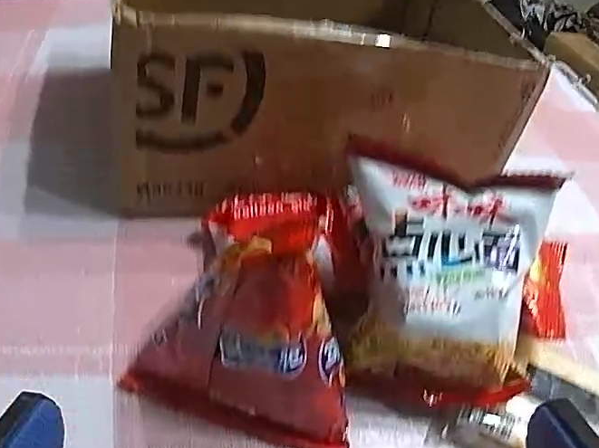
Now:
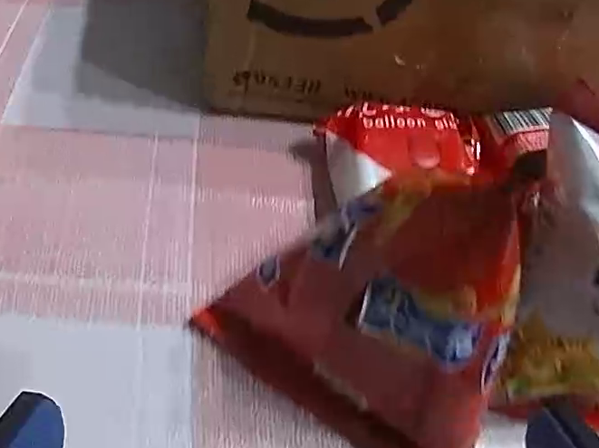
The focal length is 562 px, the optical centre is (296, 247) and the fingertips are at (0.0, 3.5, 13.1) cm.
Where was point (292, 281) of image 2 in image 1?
[175, 341]
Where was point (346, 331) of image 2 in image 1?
[218, 367]
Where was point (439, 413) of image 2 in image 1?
[302, 407]
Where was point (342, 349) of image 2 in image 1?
[221, 379]
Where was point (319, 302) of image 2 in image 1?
[195, 352]
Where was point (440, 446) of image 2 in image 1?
[319, 429]
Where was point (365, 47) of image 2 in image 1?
[229, 154]
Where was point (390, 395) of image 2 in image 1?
[265, 402]
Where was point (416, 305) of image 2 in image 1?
[252, 342]
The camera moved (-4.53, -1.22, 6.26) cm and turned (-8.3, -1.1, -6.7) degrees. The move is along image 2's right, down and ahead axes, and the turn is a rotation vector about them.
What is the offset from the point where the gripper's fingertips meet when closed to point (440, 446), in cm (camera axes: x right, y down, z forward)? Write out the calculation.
In image 1: (319, 429)
Lens distortion: too large to triangulate
Depth by eye ~ 15.2 cm
Right of the camera ~ 4.2 cm
Down from the camera ~ 5.8 cm
Offset = (right, down, depth) - fingertips = (4.2, 5.8, 15.2) - (0.0, 3.5, 13.1) = (4.2, 2.3, 2.1) cm
Between the fingers? no
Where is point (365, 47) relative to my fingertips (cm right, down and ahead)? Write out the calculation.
In image 1: (229, 154)
Lens distortion: small
Corrected for the turn = (229, 154) rotated by (8.3, 1.1, 6.7) degrees = (254, 61)
Disparity in x = 254 - 365 = -111 px
Pixels from centre = 254 - 296 = -42 px
Depth = (focal length * move right - pixels from centre * move ahead) / disparity = (562 * (-4.53) - (-42) * 6.26) / (-111) = (-2545.86 - (-262.92)) / (-111) = -2282.94 / (-111) = 20.6 cm
Right of the camera ~ 2.7 cm
Down from the camera ~ -7.7 cm
Offset = (right, down, depth) - fingertips = (2.7, -7.7, 20.6) - (0.0, 3.5, 13.1) = (2.7, -11.2, 7.5) cm
Between the fingers? no
